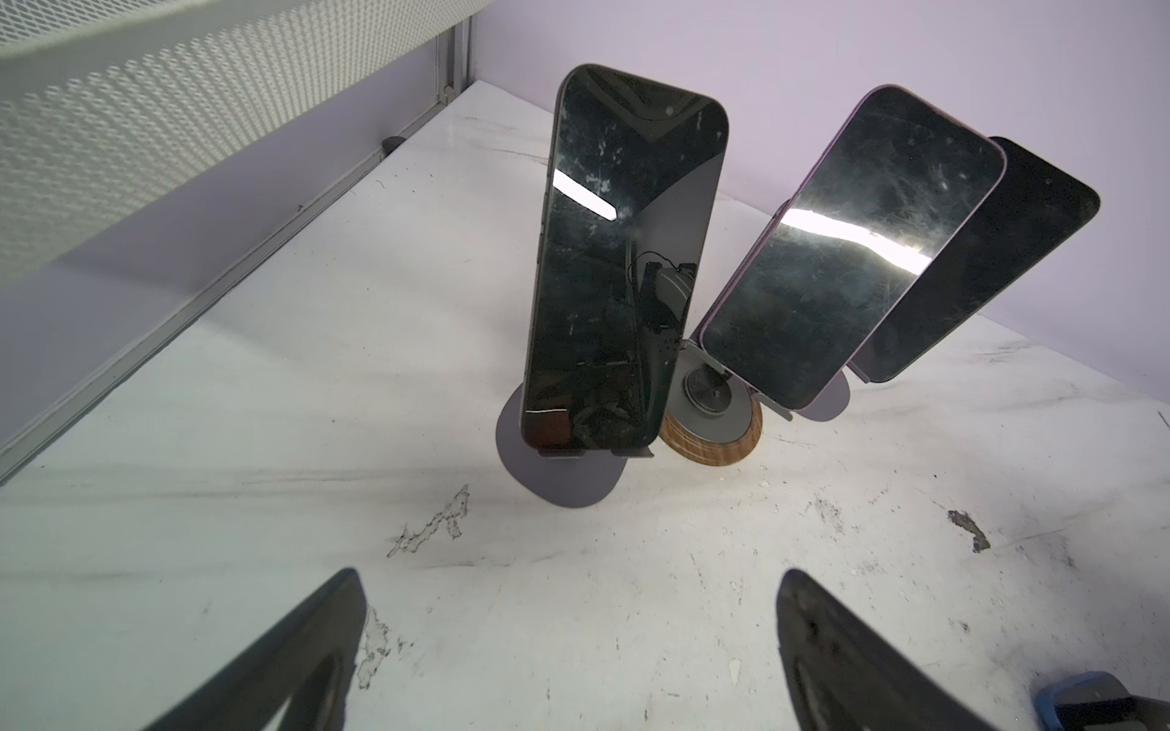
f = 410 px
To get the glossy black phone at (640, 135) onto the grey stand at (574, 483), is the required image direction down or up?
down
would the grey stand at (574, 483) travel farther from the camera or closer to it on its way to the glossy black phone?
closer
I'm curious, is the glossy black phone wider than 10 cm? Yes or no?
No.
